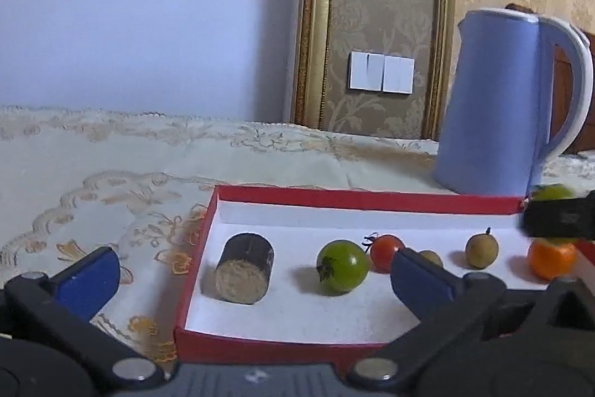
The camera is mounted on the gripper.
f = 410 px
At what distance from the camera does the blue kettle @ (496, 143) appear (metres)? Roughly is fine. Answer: Roughly 0.43 metres.
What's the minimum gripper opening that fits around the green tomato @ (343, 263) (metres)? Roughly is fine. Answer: Roughly 0.03 metres.
